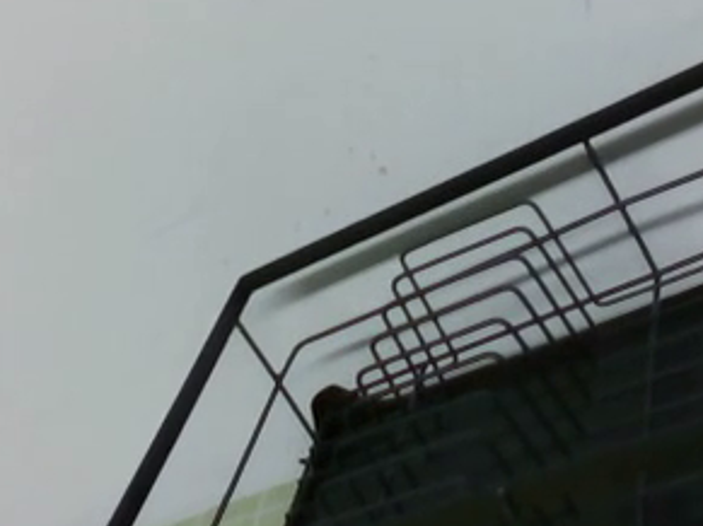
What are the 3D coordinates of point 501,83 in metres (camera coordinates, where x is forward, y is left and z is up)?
(0.758, -0.077, 0.093)

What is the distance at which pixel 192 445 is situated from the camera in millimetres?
916

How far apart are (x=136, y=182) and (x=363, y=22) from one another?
16.7 cm

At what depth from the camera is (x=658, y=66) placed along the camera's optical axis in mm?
739

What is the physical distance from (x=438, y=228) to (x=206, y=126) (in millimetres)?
140

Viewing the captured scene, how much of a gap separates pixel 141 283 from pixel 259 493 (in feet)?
0.495

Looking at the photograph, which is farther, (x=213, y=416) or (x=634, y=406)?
(x=213, y=416)

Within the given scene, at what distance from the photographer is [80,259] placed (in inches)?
33.89

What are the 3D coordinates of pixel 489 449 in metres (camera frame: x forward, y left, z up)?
(0.739, -0.070, -0.096)

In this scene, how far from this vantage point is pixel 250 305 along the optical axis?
859 millimetres

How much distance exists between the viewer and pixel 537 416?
731 millimetres

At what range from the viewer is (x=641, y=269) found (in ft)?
2.624

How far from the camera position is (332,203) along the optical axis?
0.811 meters

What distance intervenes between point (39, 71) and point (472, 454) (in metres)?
0.319

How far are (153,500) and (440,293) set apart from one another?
0.842 ft

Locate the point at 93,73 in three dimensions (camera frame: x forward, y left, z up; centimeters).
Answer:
(80.2, 14.3, 10.5)

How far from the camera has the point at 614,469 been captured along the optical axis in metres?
0.500

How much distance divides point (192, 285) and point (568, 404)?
0.243m

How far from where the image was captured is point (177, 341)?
87.4 centimetres
